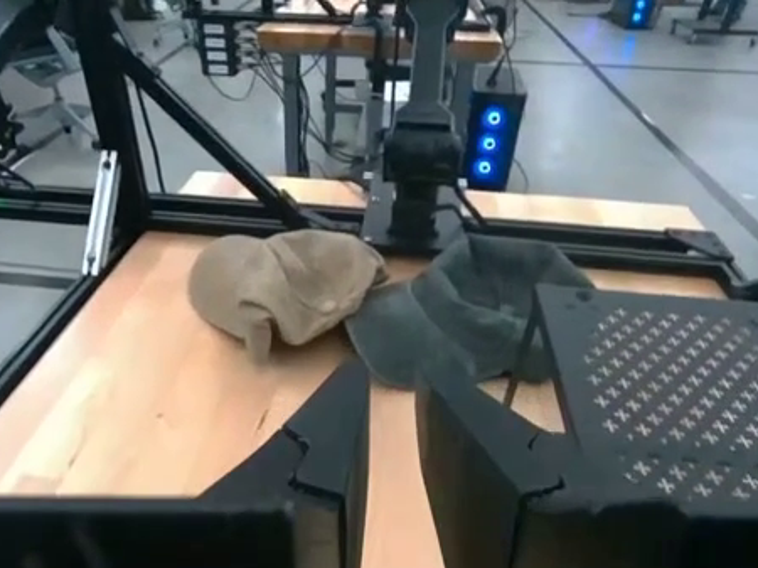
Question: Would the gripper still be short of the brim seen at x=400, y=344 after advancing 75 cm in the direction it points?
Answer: Nope

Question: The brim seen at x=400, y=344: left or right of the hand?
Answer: Right

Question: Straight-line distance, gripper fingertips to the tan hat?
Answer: 41 cm

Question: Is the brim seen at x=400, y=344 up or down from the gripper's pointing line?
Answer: Down

